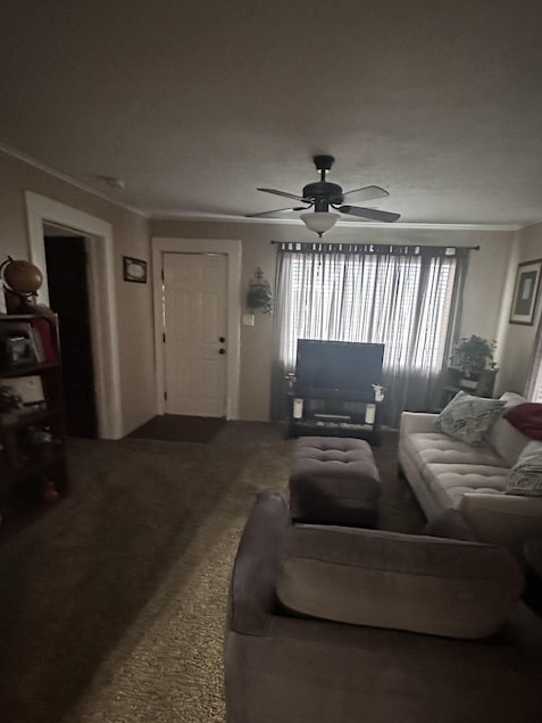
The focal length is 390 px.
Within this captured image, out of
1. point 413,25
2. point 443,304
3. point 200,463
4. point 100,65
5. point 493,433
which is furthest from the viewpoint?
point 443,304

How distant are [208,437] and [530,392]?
3.23 meters

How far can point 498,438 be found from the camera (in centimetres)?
277

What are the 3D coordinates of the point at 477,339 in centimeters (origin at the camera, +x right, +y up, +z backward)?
(213, 20, -387)

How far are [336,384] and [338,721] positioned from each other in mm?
3393

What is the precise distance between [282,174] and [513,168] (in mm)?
1493

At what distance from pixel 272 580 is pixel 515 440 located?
2.26 m

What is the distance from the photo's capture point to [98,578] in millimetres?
2033

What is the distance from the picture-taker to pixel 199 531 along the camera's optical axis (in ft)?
8.11

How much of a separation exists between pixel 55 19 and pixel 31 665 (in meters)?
2.37

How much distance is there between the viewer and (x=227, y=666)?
987 millimetres

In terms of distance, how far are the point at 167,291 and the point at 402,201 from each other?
2769mm

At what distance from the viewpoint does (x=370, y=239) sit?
442 cm

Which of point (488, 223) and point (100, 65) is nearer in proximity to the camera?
point (100, 65)

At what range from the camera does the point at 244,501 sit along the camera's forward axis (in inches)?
113

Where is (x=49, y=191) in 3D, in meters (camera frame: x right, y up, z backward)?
(-1.63, 1.23, -3.07)

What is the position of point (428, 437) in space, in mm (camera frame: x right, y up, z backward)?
(1286, -627, -3007)

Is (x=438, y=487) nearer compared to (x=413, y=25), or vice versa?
(x=413, y=25)

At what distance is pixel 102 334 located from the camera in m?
3.87

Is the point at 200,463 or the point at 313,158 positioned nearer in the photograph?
the point at 313,158

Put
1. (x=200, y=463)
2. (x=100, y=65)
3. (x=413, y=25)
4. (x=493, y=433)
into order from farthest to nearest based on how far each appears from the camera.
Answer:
(x=200, y=463), (x=493, y=433), (x=100, y=65), (x=413, y=25)

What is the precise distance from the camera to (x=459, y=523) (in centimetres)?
145

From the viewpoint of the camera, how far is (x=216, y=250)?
15.0 ft
